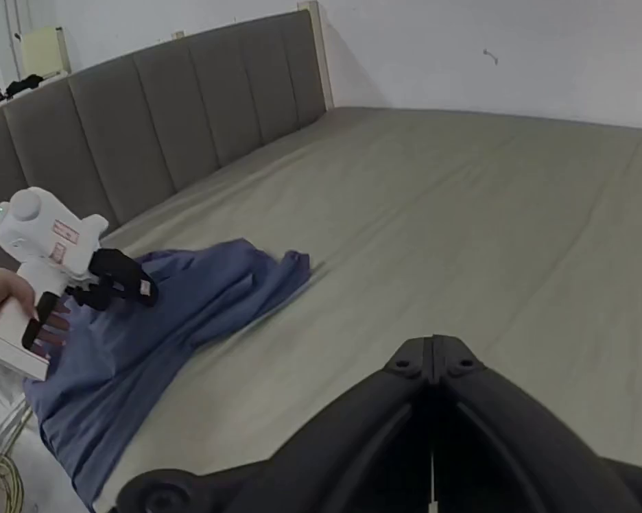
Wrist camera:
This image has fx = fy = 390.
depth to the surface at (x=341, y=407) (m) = 0.09
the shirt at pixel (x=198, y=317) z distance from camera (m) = 0.51
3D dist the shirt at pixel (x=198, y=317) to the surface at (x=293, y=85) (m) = 0.87
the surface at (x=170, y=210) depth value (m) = 0.86
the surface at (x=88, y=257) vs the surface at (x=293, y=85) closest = surface at (x=88, y=257)
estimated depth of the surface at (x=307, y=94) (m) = 1.19
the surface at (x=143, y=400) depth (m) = 0.44
